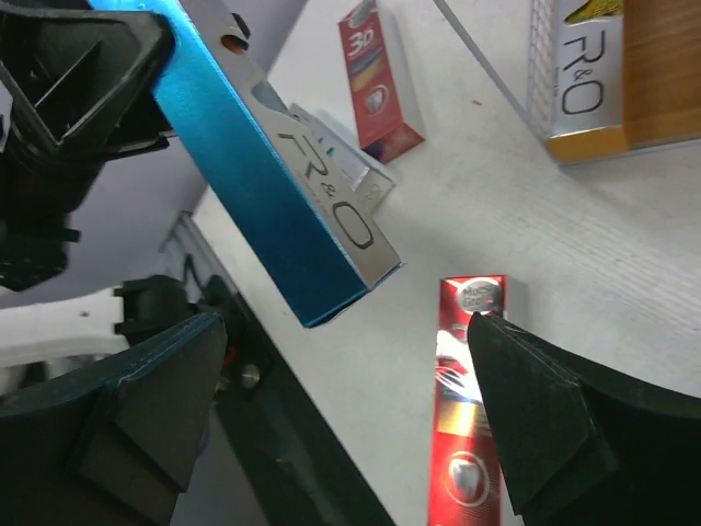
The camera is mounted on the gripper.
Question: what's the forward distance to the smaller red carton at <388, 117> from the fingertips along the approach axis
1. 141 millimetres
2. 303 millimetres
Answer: 2.

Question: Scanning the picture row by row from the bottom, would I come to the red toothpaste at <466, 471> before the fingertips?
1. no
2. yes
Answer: 2.

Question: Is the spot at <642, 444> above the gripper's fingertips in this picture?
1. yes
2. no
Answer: 2.

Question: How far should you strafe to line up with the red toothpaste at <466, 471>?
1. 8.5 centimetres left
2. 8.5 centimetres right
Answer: 2.

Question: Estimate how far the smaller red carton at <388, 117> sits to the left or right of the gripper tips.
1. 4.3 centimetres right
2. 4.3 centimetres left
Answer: 1.

